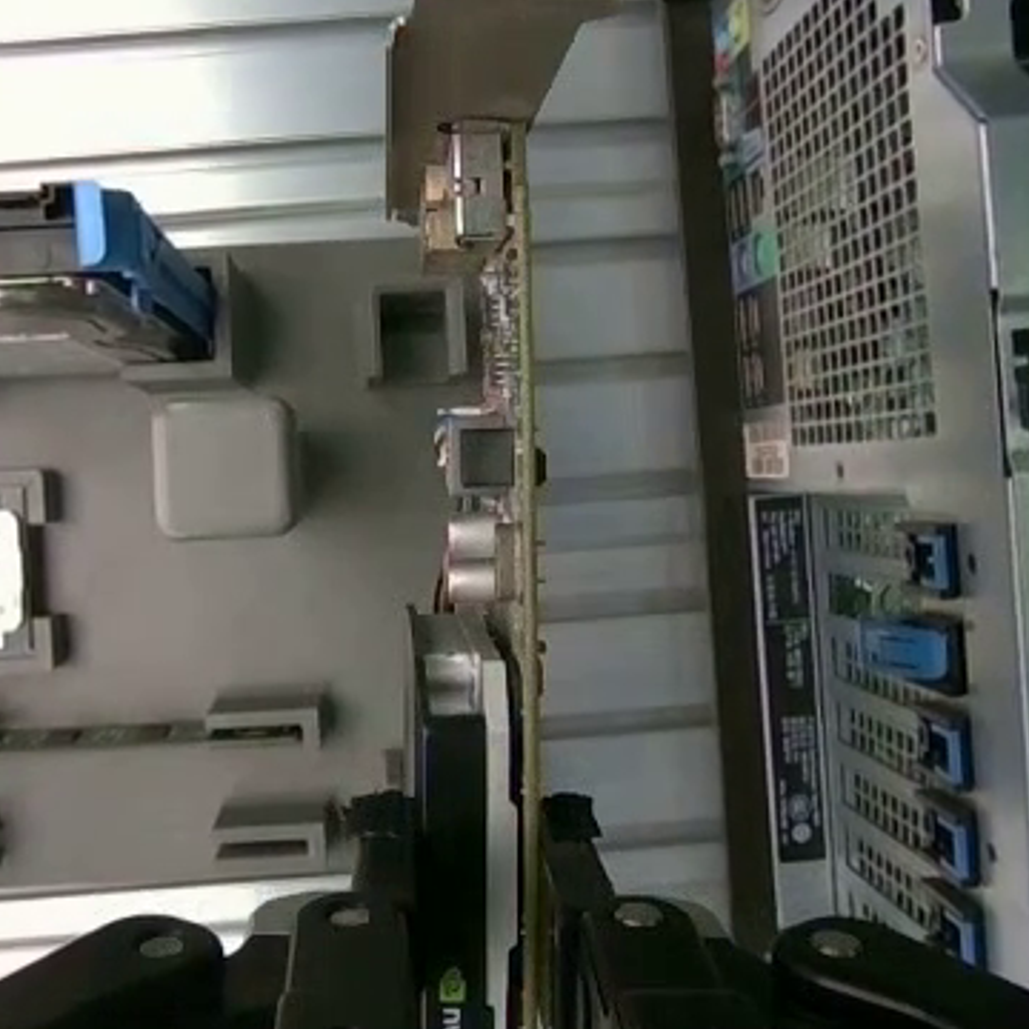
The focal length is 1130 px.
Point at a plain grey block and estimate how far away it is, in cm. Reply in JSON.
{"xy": [221, 447], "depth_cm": 23.2}
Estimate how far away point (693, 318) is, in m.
0.362
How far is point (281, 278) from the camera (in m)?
0.373
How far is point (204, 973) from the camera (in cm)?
9.8
